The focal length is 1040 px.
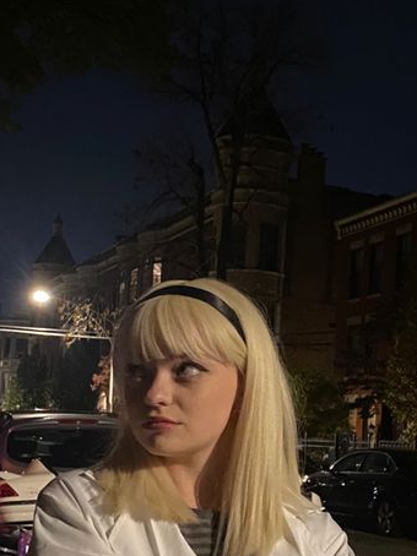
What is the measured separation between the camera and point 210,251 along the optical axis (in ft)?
124

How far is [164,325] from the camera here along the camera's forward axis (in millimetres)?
2013

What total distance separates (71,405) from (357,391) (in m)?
21.1

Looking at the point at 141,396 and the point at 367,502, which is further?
the point at 367,502

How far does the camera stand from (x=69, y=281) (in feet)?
208

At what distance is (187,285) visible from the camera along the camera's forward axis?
207 centimetres

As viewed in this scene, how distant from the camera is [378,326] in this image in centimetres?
3189

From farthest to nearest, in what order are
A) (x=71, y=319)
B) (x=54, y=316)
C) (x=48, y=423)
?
(x=54, y=316) > (x=71, y=319) > (x=48, y=423)

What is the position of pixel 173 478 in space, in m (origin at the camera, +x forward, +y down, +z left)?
(1.99, 0.39, 0.07)

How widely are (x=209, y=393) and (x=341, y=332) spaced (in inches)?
1399

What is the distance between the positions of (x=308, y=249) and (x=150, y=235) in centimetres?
1057

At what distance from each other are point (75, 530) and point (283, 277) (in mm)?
38752

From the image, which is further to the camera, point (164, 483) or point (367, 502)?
point (367, 502)

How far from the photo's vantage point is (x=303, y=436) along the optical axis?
98.5 ft

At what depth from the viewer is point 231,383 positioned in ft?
6.68

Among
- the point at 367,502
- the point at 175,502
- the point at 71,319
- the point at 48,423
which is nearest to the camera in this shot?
the point at 175,502

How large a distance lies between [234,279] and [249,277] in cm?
57

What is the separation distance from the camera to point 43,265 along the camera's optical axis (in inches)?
2752

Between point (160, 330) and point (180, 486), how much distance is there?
31 centimetres

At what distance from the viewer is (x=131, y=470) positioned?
194 centimetres

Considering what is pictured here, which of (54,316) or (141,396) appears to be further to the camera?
(54,316)

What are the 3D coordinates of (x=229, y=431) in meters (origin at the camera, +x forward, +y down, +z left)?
(2.06, 0.31, -0.04)

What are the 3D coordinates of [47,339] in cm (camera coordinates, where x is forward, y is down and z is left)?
(6181, 370, 954)
